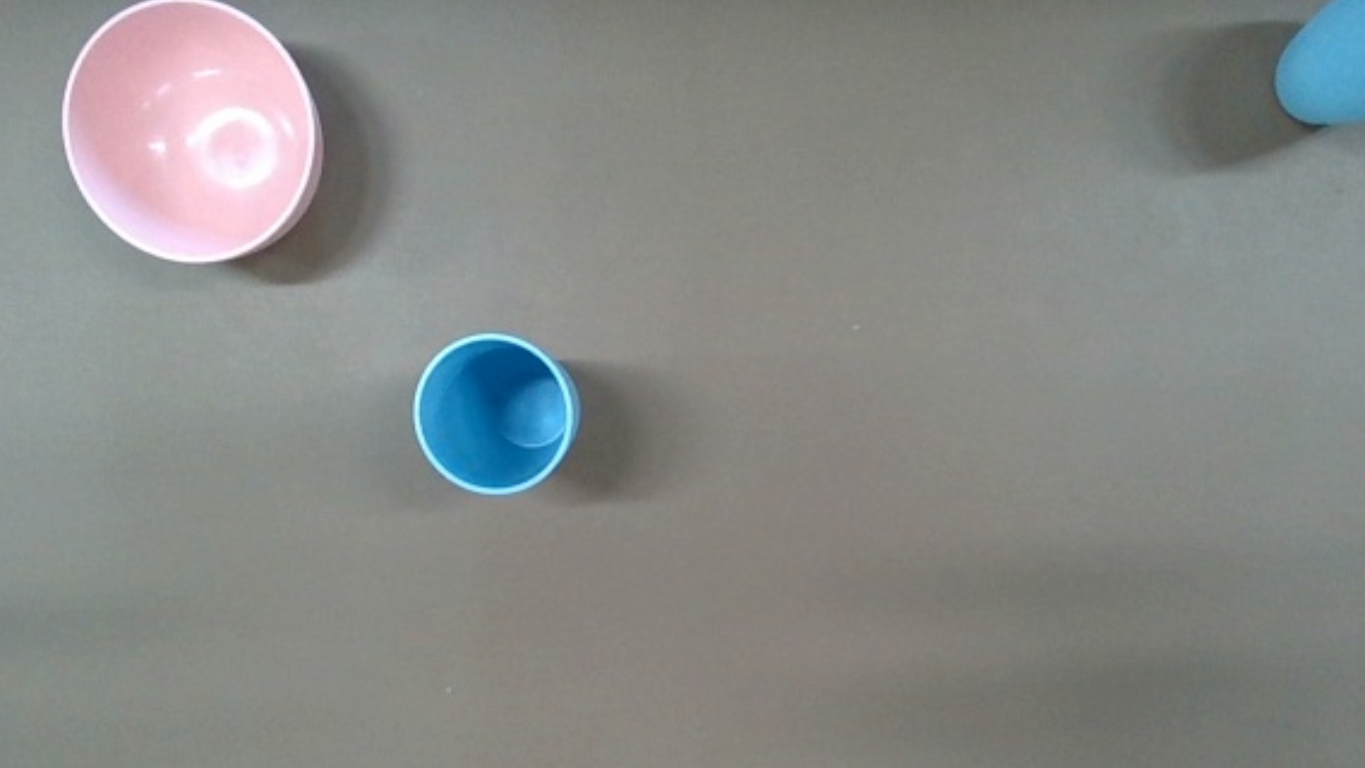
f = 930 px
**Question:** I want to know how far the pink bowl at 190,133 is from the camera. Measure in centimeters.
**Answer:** 52.6 cm

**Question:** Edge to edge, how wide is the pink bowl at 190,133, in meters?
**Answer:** 0.130 m

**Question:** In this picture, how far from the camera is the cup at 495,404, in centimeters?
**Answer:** 55.4 cm

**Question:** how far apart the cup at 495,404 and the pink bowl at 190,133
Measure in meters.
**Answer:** 0.230 m

